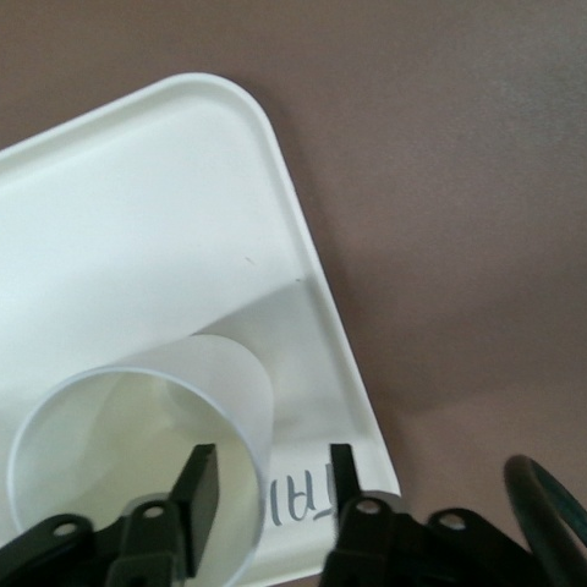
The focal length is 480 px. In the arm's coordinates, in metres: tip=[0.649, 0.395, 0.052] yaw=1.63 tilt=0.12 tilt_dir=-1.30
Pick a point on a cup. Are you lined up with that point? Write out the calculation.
Cup: at (110, 439)
Where the gripper would land: (271, 467)
Gap right in the picture ≈ -0.064 m
Gap up in the picture ≈ 0.004 m
Picture right, in the arm's axes = (cos(yaw), sin(yaw)) = (cos(1.63), sin(1.63)) = (-0.059, 0.998)
Picture up, in the arm's axes = (-sin(yaw), cos(yaw)) = (-0.998, -0.059)
Move = gap right * picture right + gap up * picture up = -0.064 * (-0.059, 0.998) + 0.004 * (-0.998, -0.059) = (0.000, -0.064) m
New position = tip + move = (0.649, 0.395) + (0.000, -0.064) = (0.649, 0.331) m
Length of the move = sqrt(0.000^2 + (-0.064)^2) = 0.064 m
Lined up (within 0.02 m)? 0.064 >= 0.02, so no
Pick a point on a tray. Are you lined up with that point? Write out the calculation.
Tray: at (137, 226)
Where the gripper would land: (271, 467)
Gap right in the picture ≈ -0.065 m
Gap up in the picture ≈ 0.083 m
Picture right, in the arm's axes = (cos(yaw), sin(yaw)) = (cos(1.63), sin(1.63)) = (-0.059, 0.998)
Picture up, in the arm's axes = (-sin(yaw), cos(yaw)) = (-0.998, -0.059)
Move = gap right * picture right + gap up * picture up = -0.065 * (-0.059, 0.998) + 0.083 * (-0.998, -0.059) = (-0.079, -0.070) m
New position = tip + move = (0.649, 0.395) + (-0.079, -0.070) = (0.570, 0.325) m
Length of the move = sqrt((-0.079)^2 + (-0.070)^2) = 0.106 m
Lined up (within 0.02 m)? 0.106 >= 0.02, so no
